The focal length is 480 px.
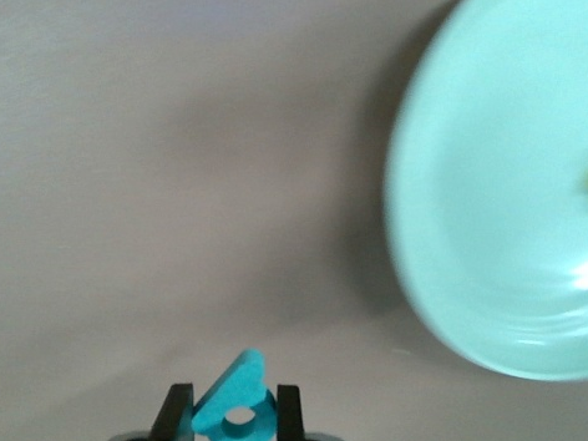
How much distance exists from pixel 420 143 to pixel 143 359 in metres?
0.158

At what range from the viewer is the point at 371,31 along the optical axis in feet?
0.645

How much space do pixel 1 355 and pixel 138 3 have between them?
162mm

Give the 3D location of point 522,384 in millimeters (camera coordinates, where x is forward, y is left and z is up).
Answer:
(267, -126, -90)

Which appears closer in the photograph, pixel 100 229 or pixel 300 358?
pixel 100 229

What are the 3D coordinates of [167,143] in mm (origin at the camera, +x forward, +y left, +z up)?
(194, 51, 31)

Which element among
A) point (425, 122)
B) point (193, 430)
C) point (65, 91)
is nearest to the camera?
point (193, 430)

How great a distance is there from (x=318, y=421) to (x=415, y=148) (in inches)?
5.77

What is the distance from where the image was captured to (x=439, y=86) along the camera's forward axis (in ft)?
0.663

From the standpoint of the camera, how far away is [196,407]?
0.149m

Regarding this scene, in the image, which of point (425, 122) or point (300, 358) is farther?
point (300, 358)

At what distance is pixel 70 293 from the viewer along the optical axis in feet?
0.669

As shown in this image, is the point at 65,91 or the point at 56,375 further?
the point at 56,375

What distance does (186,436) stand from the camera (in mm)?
145

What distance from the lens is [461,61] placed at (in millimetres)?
201

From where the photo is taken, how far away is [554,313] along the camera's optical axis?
246mm

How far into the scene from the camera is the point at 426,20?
19.9 centimetres

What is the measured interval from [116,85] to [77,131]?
0.024m

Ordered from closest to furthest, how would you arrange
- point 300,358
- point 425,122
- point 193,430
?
point 193,430
point 425,122
point 300,358

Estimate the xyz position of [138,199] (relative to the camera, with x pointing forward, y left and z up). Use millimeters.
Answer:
(198, 65, 9)

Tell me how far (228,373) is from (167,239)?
0.254 ft

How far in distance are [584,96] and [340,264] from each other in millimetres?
130

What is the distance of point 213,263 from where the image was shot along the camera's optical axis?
0.213 metres
